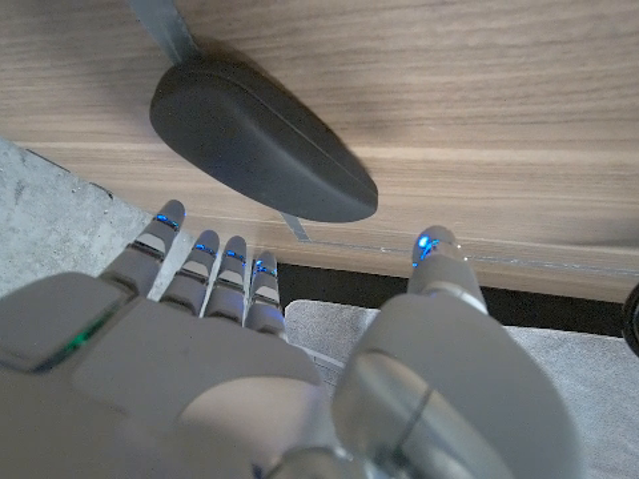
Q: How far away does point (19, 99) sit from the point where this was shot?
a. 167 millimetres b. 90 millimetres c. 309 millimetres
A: a
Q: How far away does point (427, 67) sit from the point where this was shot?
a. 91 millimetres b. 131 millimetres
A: b
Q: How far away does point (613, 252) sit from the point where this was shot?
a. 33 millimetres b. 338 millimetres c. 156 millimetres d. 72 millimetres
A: b
